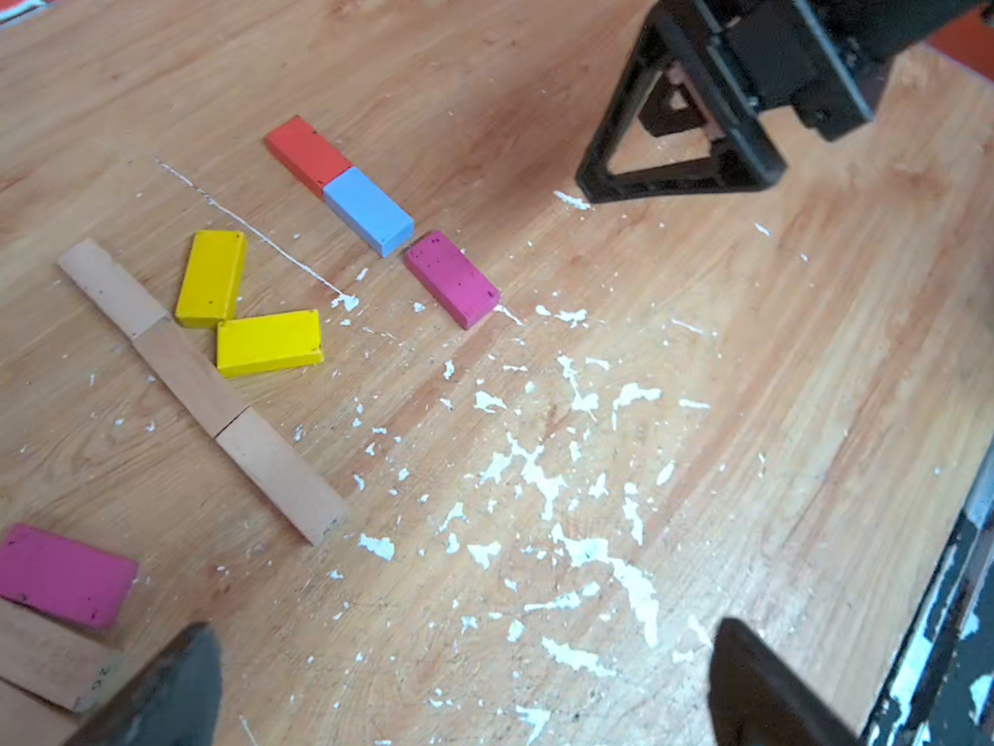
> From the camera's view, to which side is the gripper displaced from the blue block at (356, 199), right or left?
Right
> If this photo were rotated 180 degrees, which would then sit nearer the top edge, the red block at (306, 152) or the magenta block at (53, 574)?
The magenta block
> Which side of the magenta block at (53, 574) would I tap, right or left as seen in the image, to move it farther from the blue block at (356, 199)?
Right
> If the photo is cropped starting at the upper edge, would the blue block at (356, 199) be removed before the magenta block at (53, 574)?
Yes
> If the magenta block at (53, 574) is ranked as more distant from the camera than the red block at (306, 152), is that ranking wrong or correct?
Wrong
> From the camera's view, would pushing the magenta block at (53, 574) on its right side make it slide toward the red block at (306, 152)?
No
